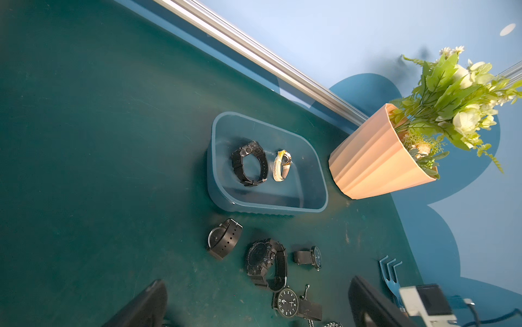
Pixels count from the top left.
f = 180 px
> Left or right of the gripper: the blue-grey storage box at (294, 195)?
That's right.
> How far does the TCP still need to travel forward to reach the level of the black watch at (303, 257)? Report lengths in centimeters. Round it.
Roughly 17 centimeters.
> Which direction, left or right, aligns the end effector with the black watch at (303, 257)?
Hmm, right.
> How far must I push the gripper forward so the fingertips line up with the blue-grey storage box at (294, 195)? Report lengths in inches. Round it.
The blue-grey storage box at (294, 195): 11 inches.
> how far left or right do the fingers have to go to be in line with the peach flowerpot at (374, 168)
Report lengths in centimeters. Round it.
27 centimeters right or so.
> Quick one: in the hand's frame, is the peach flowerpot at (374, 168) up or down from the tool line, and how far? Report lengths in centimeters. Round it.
The gripper should go 10 centimeters down.
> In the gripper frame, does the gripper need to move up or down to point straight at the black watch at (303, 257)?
Move the gripper down.
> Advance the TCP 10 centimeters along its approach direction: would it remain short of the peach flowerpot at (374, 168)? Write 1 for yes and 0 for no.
1
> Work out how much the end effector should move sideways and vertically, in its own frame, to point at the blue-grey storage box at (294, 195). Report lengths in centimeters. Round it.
Go 8 centimeters right and 14 centimeters down.
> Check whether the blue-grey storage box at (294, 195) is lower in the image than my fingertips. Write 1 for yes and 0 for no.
0.
